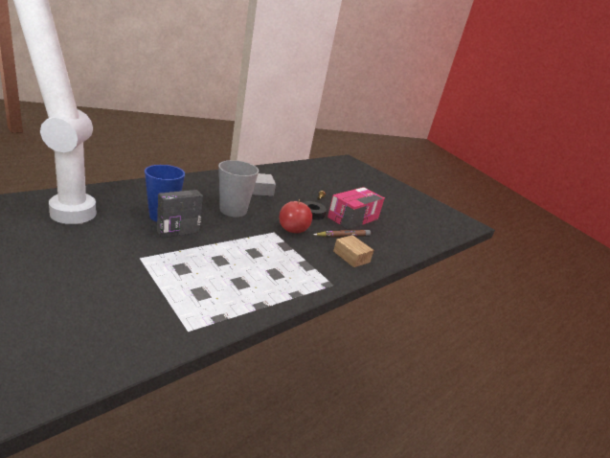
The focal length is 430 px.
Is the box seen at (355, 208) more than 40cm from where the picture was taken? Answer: Yep
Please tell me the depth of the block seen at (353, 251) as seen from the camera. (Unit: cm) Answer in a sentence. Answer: Seen from the camera, the block seen at (353, 251) lies at a depth of 89cm.
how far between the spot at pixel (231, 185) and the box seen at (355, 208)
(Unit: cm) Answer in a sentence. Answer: The Euclidean distance from the spot at pixel (231, 185) to the box seen at (355, 208) measures 30cm.
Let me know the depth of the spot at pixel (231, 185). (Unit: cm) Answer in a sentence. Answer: The spot at pixel (231, 185) sits 94cm from the camera.
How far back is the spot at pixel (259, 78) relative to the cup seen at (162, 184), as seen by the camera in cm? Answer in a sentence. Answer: The depth of the spot at pixel (259, 78) exceeds that of the cup seen at (162, 184) by 118cm.
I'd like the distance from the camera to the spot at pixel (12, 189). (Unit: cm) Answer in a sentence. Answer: The spot at pixel (12, 189) has a depth from the camera of 225cm.
